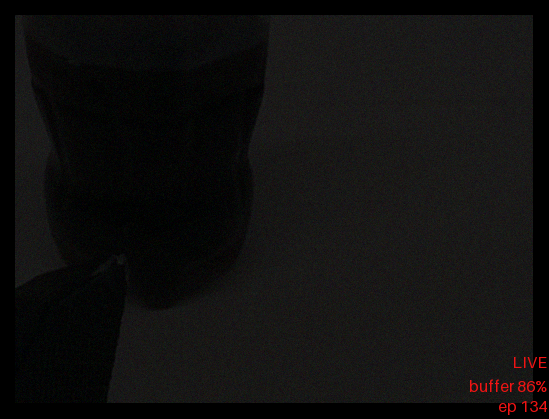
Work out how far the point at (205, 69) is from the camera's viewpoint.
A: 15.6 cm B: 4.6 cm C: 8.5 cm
A: 15.6 cm
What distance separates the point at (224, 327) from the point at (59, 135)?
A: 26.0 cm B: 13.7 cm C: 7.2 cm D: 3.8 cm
C: 7.2 cm
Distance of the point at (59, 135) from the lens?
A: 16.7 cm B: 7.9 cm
A: 16.7 cm
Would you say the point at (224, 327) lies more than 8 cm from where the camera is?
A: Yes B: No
A: Yes
